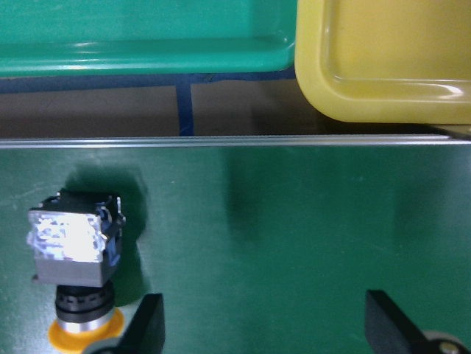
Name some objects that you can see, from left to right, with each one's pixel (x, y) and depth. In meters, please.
1. green plastic tray: [37, 37]; 0.222 m
2. green plastic tray: [250, 245]; 0.186 m
3. yellow plastic tray: [356, 60]; 0.221 m

